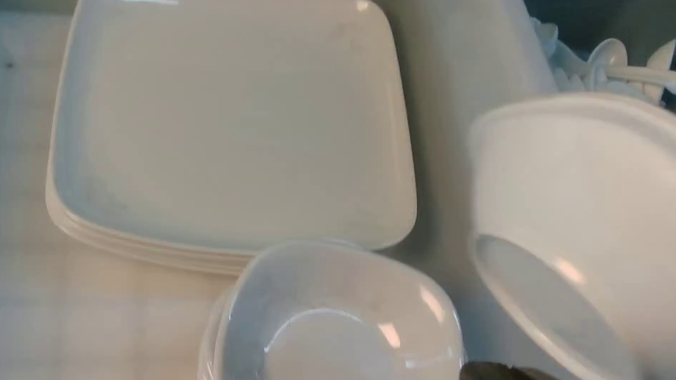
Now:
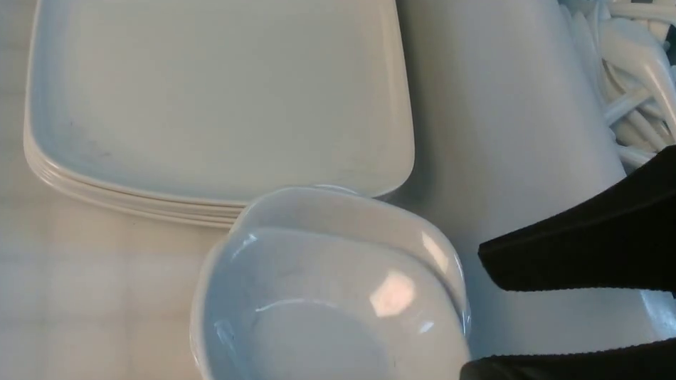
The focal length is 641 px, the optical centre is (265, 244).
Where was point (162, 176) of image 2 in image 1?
[174, 226]
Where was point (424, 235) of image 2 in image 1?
[422, 289]
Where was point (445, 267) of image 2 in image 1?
[442, 320]
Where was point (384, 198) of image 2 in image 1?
[386, 251]
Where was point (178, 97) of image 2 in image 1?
[191, 152]
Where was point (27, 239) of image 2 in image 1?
[44, 284]
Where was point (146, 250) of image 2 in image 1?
[157, 296]
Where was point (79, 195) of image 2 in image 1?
[95, 243]
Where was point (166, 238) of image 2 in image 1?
[177, 284]
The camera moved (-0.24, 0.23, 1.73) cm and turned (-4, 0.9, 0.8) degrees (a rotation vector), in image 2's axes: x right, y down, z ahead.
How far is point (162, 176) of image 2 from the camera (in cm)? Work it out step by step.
In image 1: (174, 226)
Lens distortion: small
Corrected for the turn = (174, 226) rotated by (4, -0.9, -0.8) degrees = (163, 182)
Disparity in y = 182 - 176 = 6 px, too small to triangulate
Estimated depth ≈ 37.1 cm
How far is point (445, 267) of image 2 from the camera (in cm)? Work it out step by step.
In image 1: (442, 320)
Lens distortion: small
Corrected for the turn = (442, 320) rotated by (4, -0.9, -0.8) degrees = (431, 272)
Disparity in x = 431 - 445 = -14 px
Pixels from centre = 431 - 265 = 166 px
Depth = (focal length · move right - pixels from centre · move ahead) / disparity = (641 · (-0.24) - 166 · 1.73) / (-14) = (-153.84 - 287.18) / (-14) = -441.02 / (-14) = 31.5 cm
